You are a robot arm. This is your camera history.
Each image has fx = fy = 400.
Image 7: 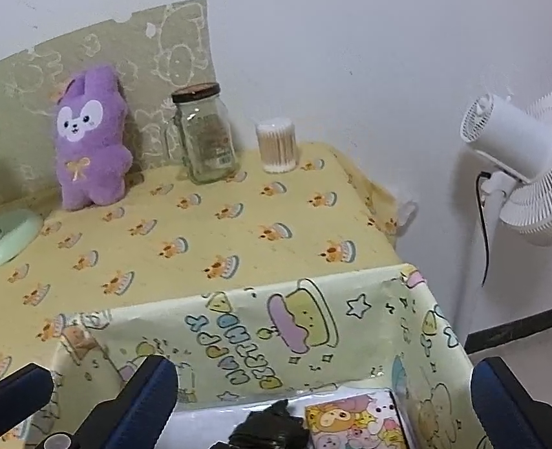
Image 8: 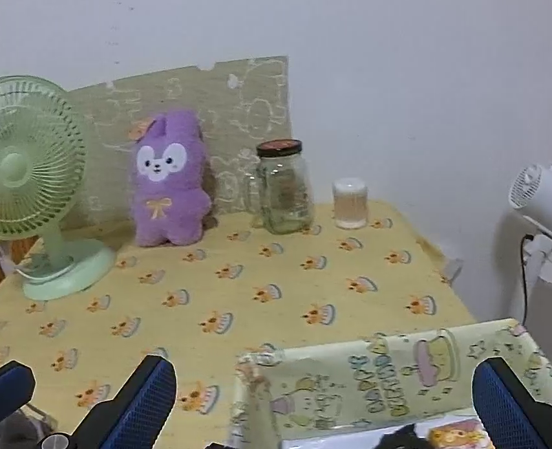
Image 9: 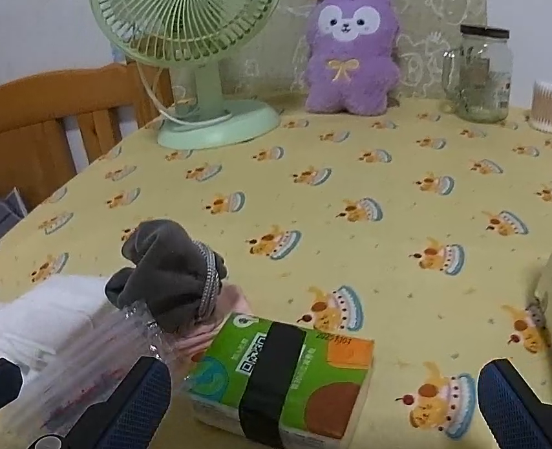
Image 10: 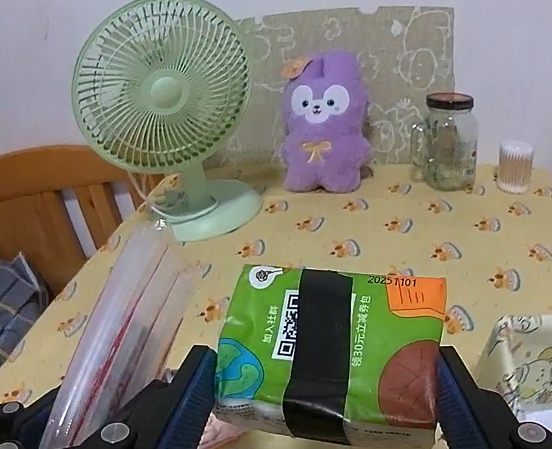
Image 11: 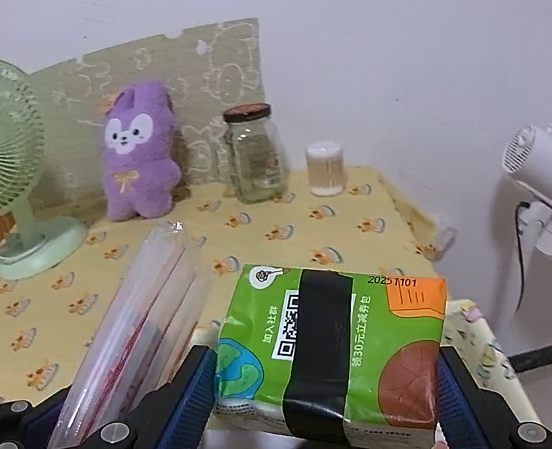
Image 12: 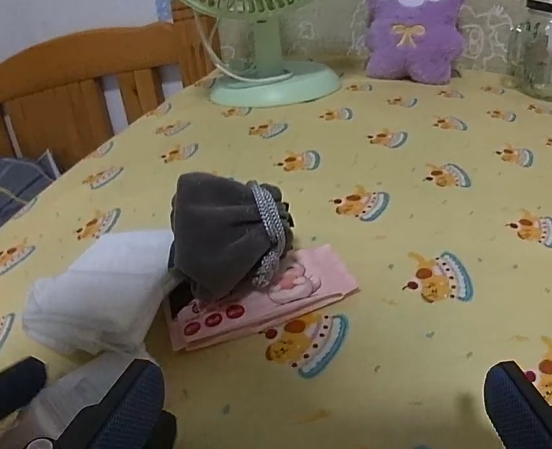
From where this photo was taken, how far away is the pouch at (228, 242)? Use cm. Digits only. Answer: 16.8
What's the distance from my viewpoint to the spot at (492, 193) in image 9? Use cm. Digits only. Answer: 31.5
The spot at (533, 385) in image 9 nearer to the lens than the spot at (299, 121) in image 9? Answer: Yes
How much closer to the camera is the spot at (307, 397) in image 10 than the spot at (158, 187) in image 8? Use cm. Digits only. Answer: 51.0
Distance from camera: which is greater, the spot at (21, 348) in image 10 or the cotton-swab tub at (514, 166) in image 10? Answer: cotton-swab tub at (514, 166) in image 10
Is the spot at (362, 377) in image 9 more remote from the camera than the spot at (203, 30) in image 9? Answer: No
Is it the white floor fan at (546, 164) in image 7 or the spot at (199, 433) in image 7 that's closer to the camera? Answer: spot at (199, 433) in image 7
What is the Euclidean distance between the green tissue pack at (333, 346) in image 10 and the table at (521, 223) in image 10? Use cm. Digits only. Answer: 45.2
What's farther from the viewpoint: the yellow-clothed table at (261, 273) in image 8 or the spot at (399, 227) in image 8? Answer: spot at (399, 227) in image 8
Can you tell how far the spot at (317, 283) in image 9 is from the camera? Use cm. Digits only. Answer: 24.0
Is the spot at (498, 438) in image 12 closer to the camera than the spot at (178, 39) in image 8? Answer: Yes
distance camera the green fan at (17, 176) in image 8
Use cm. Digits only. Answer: 41.5
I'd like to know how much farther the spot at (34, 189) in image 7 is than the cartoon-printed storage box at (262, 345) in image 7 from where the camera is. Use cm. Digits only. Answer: 46.1
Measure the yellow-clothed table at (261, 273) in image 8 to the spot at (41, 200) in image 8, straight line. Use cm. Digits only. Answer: 31.3
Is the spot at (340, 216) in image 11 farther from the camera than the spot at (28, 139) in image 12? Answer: No
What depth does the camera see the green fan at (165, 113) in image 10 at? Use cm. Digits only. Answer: 41.7
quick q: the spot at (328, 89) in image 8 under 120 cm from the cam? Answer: Yes
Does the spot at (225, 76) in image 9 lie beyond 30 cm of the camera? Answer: Yes
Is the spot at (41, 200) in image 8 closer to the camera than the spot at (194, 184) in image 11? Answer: Yes
